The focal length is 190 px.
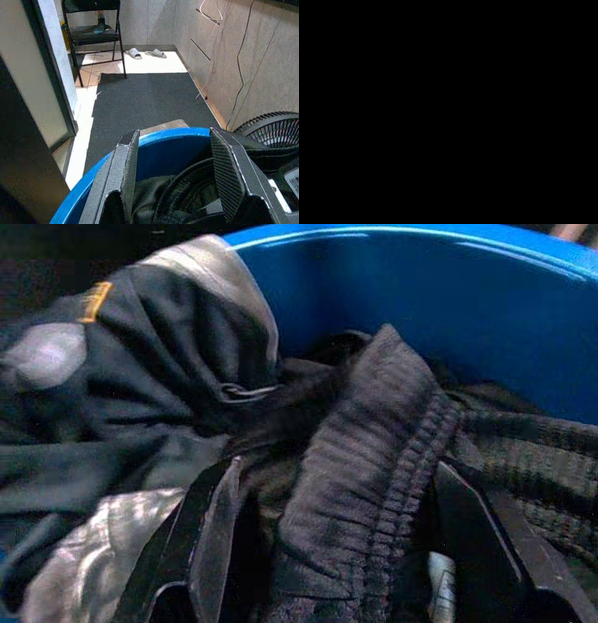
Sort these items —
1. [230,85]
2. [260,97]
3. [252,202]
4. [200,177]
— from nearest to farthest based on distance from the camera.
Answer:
[252,202], [200,177], [260,97], [230,85]

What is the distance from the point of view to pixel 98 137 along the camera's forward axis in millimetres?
1102

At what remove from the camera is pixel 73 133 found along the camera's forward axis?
108.9cm

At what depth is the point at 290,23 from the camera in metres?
0.711

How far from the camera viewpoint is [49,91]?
895 mm

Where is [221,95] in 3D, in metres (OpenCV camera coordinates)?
(0.446, -0.105, 1.201)

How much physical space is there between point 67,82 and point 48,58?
21.5 centimetres

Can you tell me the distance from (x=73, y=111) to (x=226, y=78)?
0.919 metres

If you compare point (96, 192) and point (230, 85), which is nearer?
point (96, 192)

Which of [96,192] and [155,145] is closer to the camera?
[96,192]

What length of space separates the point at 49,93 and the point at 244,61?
97.5cm

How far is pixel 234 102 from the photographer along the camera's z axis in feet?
3.497

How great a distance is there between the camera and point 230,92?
3.622 feet

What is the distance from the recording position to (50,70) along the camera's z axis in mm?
876

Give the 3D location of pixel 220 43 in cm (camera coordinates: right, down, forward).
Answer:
(44.0, -43.0, 119.1)

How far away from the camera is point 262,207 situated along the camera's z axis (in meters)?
0.063

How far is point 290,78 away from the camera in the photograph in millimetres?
714

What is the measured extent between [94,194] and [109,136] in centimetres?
107.4

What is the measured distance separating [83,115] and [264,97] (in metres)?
1.022

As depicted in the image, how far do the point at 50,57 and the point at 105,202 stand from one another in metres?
0.940

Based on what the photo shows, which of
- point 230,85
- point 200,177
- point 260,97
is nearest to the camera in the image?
point 200,177

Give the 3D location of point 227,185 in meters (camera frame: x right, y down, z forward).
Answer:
(0.033, 0.031, 0.081)

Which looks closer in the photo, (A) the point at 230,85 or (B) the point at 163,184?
(B) the point at 163,184
